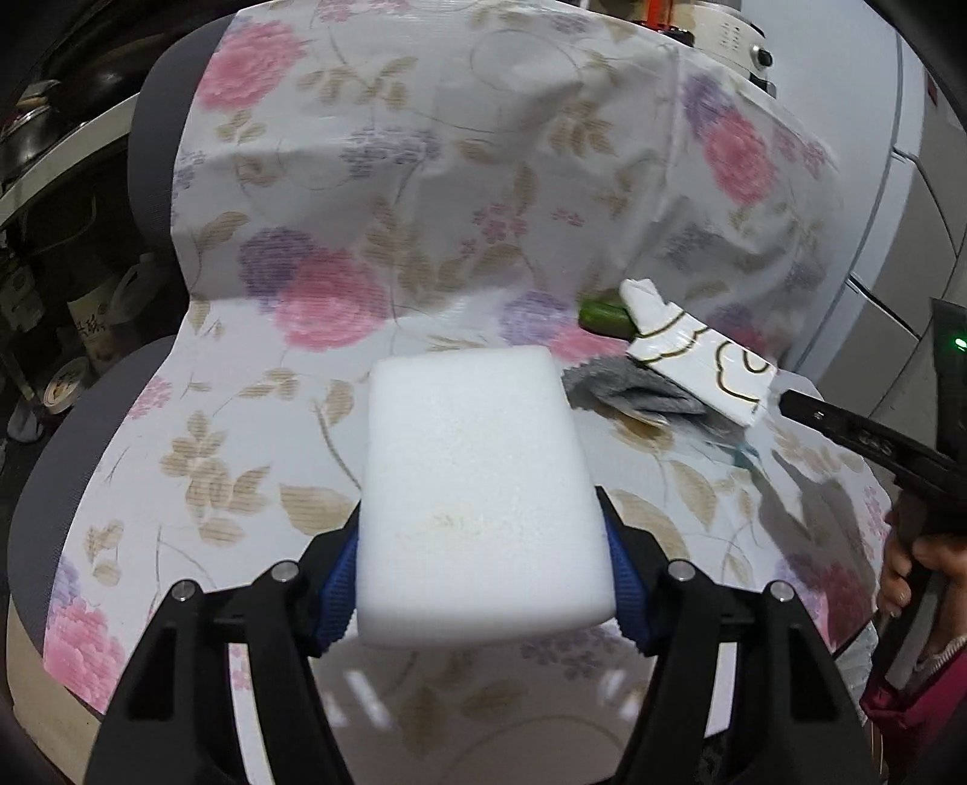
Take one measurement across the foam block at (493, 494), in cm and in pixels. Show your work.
True span ~ 6.5 cm
Opposite edges: (360, 507), (593, 485)
Span in the image = sqrt((593 - 360)**2 + (507 - 485)**2) = 234 px
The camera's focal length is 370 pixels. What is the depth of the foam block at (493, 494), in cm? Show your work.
Distance = focal length * true span / span in the image = 370 * 6.5 / 234 = 10.3 cm
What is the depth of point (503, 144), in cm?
24.4
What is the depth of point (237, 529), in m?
0.163
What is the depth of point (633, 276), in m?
0.342
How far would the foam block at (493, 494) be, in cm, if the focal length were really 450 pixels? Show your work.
Distance = focal length * true span / span in the image = 450 * 6.5 / 234 = 12.5 cm
